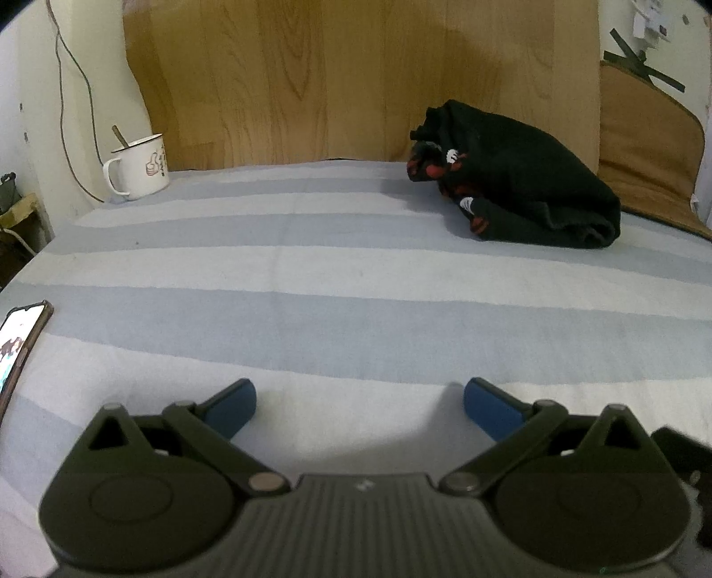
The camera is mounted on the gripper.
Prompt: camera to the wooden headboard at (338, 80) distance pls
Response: Maybe 0.412m.

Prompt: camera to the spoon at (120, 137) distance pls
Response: Maybe 0.384m.

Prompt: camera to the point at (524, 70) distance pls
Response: Maybe 0.369m.

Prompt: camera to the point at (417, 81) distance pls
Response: Maybe 0.406m.

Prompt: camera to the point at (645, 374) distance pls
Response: Maybe 0.149m.

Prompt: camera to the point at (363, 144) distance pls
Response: Maybe 0.477m.

